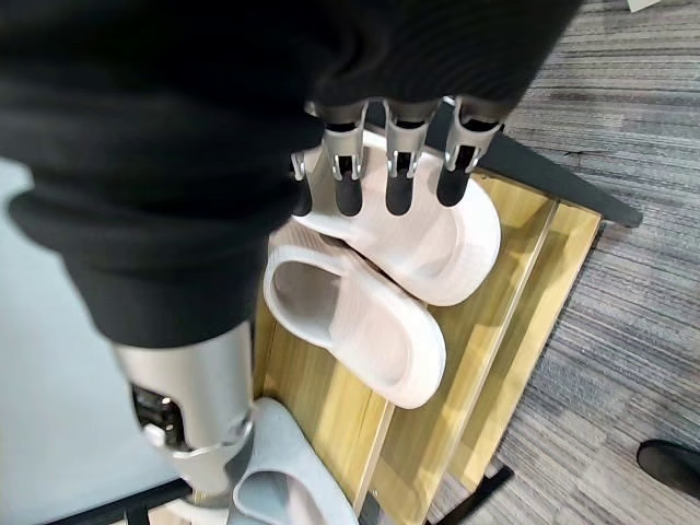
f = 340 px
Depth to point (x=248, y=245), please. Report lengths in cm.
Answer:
Looks like 5.3 cm.
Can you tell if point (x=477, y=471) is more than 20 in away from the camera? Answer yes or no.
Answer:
Yes
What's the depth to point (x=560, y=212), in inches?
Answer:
Maybe 19.3 in.
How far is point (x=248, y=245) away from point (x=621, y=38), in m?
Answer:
I get 0.733 m.
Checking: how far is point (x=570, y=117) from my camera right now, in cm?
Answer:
I'd estimate 56.3 cm.
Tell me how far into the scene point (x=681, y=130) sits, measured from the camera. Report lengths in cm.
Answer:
About 46.7 cm.
